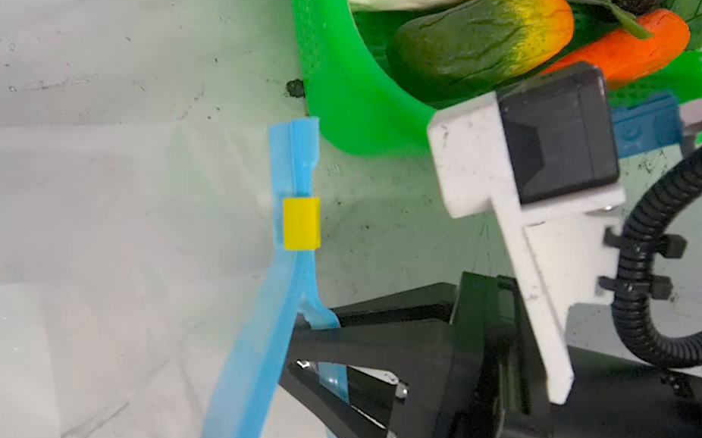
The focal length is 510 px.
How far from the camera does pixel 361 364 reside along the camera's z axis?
19.2cm

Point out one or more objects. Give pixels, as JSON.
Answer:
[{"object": "yellow slider", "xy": [300, 222]}, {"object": "zipper", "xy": [251, 398]}, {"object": "green basket", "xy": [327, 67]}]

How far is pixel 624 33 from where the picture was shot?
0.39m

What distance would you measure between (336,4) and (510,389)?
14.6 centimetres

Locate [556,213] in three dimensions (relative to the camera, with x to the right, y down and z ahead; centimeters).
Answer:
(5.4, 0.0, 16.1)

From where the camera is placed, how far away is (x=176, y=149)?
0.882 ft

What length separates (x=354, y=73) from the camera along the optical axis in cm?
21.4

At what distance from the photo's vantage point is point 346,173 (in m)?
0.31

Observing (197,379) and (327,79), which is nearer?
(197,379)

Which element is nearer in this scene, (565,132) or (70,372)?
(565,132)

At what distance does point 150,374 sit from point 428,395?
134 mm

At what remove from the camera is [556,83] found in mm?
157

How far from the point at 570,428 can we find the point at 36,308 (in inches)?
8.73

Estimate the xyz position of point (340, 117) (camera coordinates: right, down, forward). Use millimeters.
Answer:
(-9, -48, 276)

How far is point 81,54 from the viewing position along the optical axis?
0.847ft

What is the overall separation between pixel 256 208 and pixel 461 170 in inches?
5.70

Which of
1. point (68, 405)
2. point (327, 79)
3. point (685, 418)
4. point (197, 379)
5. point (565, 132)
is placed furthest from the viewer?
point (327, 79)

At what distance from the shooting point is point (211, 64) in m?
0.29
